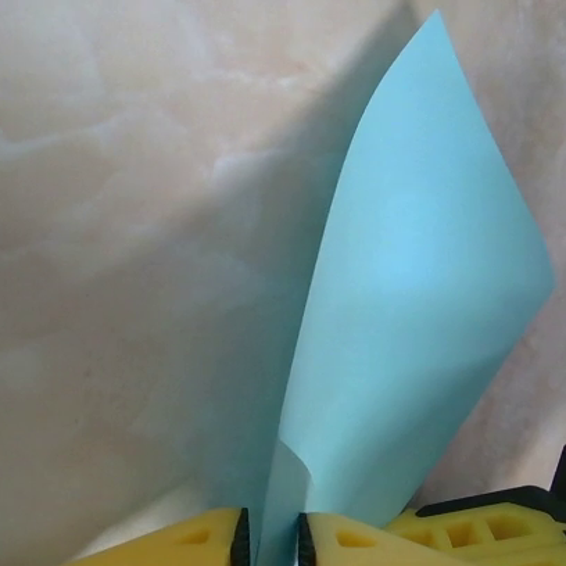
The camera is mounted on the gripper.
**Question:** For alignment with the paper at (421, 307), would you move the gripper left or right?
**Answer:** I'm going with right.

